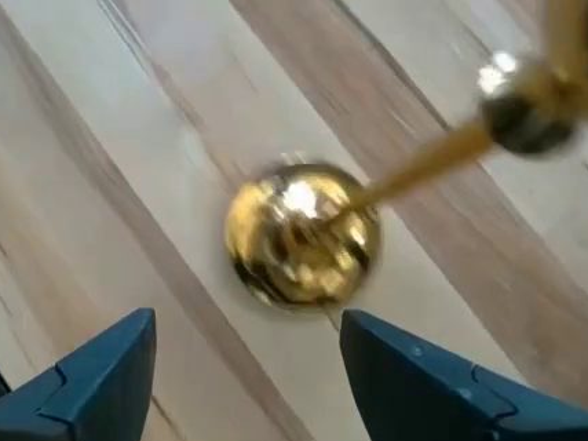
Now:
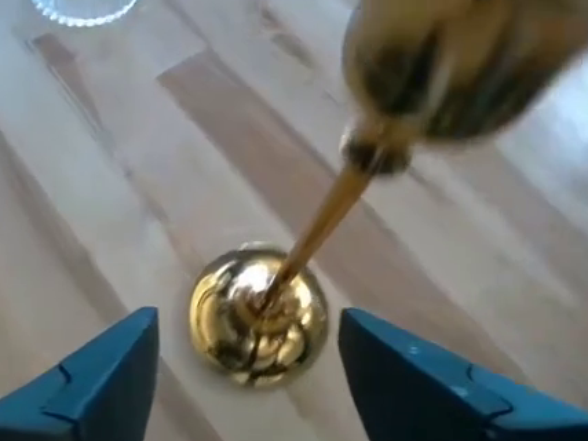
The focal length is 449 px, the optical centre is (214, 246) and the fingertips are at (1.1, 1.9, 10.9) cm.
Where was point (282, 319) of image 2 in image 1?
[331, 248]
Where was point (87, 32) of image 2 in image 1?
out of view
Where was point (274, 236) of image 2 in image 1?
[327, 148]
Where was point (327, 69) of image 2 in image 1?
out of view
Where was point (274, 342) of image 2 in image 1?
[318, 272]
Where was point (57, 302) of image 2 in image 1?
[84, 214]
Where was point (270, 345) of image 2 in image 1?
[313, 274]
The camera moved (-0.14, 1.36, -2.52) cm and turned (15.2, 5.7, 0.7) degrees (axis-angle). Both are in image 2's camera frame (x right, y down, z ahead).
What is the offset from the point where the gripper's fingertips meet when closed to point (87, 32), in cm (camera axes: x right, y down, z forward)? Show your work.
Same point in image 1: out of view, so can't triangulate
Depth ≈ 27.6 cm
Right of the camera ≈ -7.9 cm
Down from the camera ≈ -13.3 cm
Offset = (right, down, depth) - fingertips = (-7.9, -13.3, 27.6) - (1.1, 1.9, 10.9) = (-9.0, -15.2, 16.7) cm
Between the fingers? no
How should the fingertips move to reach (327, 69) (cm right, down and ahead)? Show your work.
Same point in image 1: out of view, so can't triangulate
Depth ≈ 27.5 cm
Right of the camera = (x - centre x) × depth / focal length = (327 - 214) × 27.5 / 449 = 6.9 cm
Down from the camera = (y - centre y) × depth / focal length = (69 - 246) × 27.5 / 449 = -10.8 cm
Offset = (right, down, depth) - fingertips = (6.9, -10.8, 27.5) - (1.1, 1.9, 10.9) = (5.8, -12.7, 16.6) cm
Between the fingers? no
